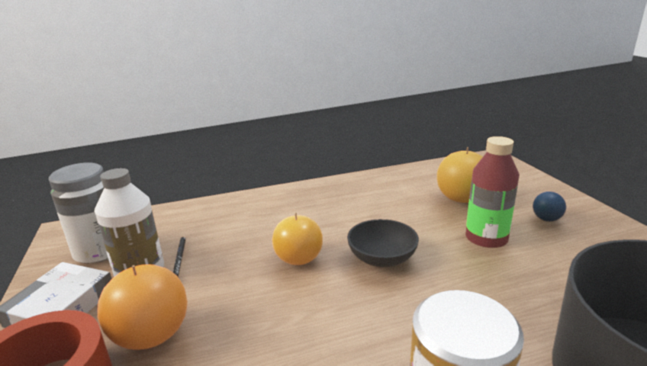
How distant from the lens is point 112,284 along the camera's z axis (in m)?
0.42

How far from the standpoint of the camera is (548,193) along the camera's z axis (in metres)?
0.62

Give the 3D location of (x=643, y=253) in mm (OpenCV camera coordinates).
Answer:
(302, 67, 420)

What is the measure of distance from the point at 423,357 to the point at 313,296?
0.717 feet

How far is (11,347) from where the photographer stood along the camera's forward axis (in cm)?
40.3

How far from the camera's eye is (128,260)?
52.7 centimetres

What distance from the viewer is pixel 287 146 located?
2.69m

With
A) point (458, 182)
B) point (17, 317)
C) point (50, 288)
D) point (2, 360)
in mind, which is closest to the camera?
point (2, 360)

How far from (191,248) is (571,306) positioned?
17.75 inches

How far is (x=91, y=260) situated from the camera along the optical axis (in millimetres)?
572

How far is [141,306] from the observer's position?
0.41 meters

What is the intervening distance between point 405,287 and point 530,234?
0.704 ft

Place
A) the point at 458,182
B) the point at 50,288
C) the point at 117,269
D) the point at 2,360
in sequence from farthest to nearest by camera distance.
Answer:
the point at 458,182 → the point at 117,269 → the point at 50,288 → the point at 2,360

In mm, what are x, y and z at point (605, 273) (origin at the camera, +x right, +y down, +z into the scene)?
(273, 87, 430)

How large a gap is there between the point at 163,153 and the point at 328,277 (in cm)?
234.2

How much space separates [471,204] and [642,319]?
21.4 cm

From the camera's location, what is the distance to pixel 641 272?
42.8cm

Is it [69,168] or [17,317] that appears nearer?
[17,317]

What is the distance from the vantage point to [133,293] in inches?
16.19

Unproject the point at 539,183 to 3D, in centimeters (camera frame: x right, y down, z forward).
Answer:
(36.2, 0.1, 74.4)

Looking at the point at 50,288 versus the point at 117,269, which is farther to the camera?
the point at 117,269

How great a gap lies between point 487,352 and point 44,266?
0.55 meters

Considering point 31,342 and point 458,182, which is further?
point 458,182
